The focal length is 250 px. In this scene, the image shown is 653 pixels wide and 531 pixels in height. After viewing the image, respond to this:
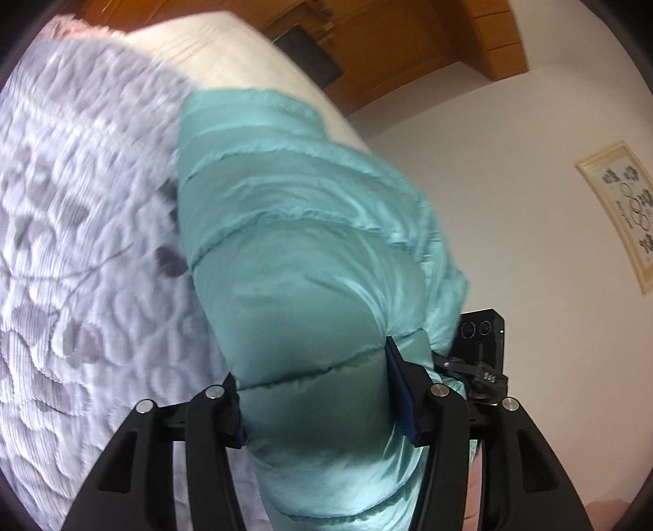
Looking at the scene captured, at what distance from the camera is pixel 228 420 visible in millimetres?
69

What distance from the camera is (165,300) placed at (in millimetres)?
151

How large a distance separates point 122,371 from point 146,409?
8.1 cm

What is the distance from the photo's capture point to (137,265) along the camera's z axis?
139mm

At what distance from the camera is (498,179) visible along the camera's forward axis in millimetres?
1126

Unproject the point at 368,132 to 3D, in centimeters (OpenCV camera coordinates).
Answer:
(35.6, -126.1, 187.4)

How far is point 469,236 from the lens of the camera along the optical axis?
116.3 centimetres

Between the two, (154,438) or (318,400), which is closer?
(154,438)

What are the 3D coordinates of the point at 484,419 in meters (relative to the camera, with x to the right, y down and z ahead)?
(0.057, 0.051, 0.066)

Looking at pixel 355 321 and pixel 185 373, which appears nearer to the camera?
pixel 355 321

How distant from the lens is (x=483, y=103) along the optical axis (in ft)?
4.259

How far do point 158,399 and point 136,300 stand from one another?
0.222 feet

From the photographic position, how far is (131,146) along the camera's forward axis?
147 mm

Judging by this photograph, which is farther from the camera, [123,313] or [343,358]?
[123,313]

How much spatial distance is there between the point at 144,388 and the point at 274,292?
0.119m

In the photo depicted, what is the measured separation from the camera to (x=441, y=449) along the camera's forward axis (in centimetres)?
5.1

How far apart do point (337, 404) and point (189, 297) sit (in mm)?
139

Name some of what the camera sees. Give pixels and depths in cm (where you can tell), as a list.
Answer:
- grey-and-white floral quilted bedspread (81, 245)
- white pillow (228, 53)
- puffy teal quilted jacket (294, 253): 10.1 cm
